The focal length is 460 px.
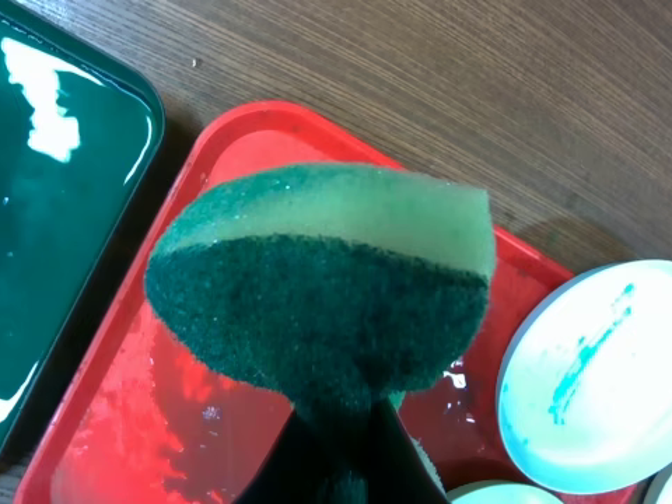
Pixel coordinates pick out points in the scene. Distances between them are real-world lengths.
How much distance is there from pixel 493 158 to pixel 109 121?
230mm

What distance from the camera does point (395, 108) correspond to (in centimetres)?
27.8

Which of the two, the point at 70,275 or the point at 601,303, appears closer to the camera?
the point at 70,275

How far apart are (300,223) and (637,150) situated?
343mm

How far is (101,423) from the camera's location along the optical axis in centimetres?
26.6

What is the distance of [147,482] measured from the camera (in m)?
0.278

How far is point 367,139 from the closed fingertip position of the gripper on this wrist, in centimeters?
21.0

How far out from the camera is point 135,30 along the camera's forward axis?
0.241 metres

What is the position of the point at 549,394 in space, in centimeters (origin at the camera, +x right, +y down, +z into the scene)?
(15.5, 10.3, 32.4)

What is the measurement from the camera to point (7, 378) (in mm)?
251

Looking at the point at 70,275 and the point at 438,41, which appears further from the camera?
the point at 438,41

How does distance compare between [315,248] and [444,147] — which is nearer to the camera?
[315,248]

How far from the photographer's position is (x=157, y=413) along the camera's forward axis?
273mm

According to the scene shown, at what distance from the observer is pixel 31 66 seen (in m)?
0.230

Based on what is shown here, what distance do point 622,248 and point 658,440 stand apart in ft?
0.502

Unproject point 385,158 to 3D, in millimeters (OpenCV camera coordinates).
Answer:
(29, -55, 267)

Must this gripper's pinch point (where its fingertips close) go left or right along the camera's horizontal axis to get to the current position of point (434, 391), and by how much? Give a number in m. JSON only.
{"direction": "right", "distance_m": 0.067}

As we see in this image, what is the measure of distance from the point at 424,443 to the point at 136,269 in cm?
22.3

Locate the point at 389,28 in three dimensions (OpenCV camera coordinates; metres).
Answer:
(0.032, -0.134, 0.270)

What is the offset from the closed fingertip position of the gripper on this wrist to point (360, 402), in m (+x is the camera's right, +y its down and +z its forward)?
(0.003, -0.008, -0.017)

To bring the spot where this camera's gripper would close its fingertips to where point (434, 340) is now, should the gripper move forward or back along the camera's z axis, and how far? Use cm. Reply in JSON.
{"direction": "back", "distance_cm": 1.8}

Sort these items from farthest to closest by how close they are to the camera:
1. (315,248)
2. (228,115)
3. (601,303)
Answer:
(601,303), (228,115), (315,248)

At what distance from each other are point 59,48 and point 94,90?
0.025 metres

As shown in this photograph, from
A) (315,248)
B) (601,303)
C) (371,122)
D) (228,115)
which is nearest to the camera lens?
(315,248)

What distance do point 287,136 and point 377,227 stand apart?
203 mm

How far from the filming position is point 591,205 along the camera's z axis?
1.050 feet

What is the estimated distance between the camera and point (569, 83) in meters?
0.302
